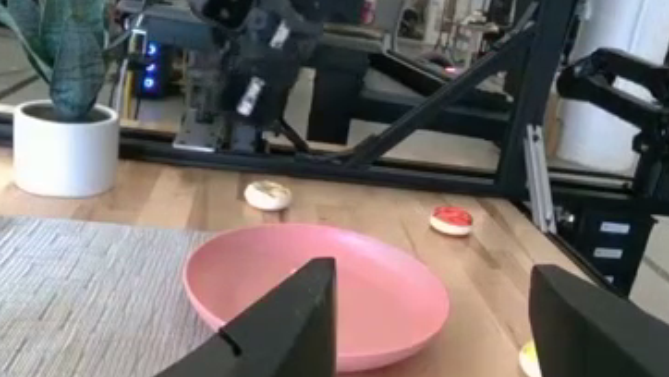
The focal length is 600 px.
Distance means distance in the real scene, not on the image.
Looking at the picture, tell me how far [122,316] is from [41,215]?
0.169 metres

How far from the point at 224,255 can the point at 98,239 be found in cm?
12.2

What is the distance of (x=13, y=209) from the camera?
1.718ft

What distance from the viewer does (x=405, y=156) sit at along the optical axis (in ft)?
2.712

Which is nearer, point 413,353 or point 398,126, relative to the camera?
point 413,353

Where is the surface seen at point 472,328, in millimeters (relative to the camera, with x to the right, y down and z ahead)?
(104, 105, 445)

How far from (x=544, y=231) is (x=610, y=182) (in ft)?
0.714

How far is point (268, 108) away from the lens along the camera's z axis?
706 millimetres

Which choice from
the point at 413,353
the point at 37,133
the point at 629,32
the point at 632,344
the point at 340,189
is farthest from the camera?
the point at 629,32

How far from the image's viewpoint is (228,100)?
2.315ft

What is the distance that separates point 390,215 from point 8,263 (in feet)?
1.144

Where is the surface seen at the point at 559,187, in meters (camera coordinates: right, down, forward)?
(0.289, -0.001, 0.746)

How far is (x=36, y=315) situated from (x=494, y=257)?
0.378 meters

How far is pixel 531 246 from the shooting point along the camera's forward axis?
60.1 cm

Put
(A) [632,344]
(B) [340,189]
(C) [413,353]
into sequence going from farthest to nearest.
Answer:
(B) [340,189] > (C) [413,353] > (A) [632,344]

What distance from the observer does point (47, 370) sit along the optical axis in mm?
348

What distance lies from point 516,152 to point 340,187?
23.0cm

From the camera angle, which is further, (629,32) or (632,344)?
(629,32)

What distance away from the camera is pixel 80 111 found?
591 millimetres

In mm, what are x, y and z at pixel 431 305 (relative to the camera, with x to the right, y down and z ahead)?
(68, 82, 413)

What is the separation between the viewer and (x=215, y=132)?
72.1cm

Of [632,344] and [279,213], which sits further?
[279,213]

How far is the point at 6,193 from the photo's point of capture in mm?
549
